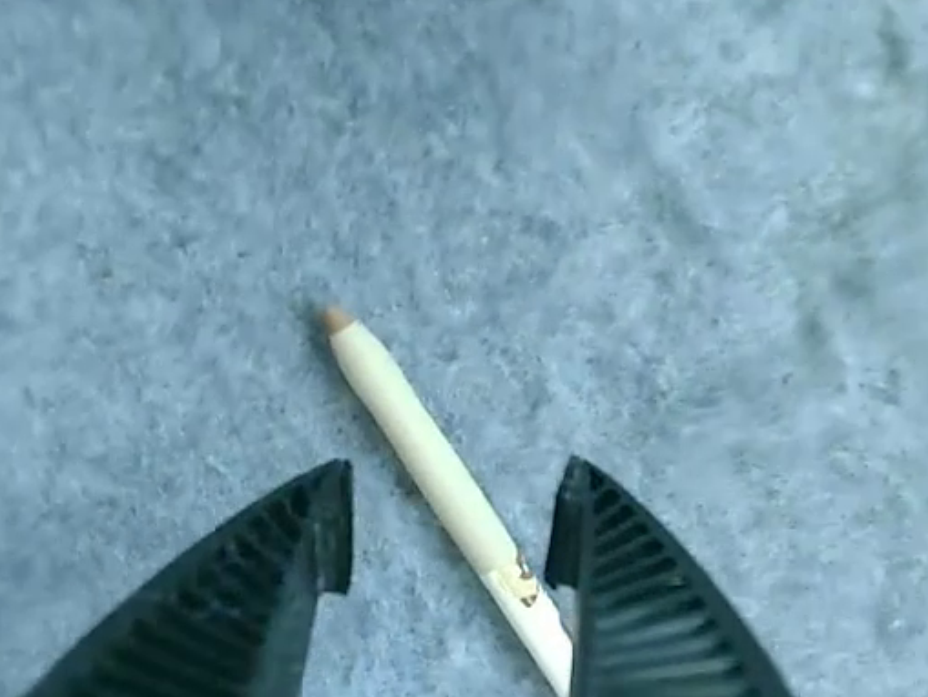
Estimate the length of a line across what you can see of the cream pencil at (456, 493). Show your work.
Physical size ≈ 1.1 cm
Edges: (433, 509), (474, 482)
Size in the image = √((474 - 433)² + (509 - 482)²) = 49 px
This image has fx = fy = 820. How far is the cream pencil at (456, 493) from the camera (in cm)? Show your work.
Distance from the camera = focal length × physical size / size in the image = 820 × 1.1 / 49 = 18.4 cm
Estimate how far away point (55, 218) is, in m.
0.171
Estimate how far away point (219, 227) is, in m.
0.173
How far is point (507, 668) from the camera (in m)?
0.186
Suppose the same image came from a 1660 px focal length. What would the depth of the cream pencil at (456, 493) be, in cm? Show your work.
Distance from the camera = focal length × physical size / size in the image = 1660 × 1.1 / 49 = 37.3 cm
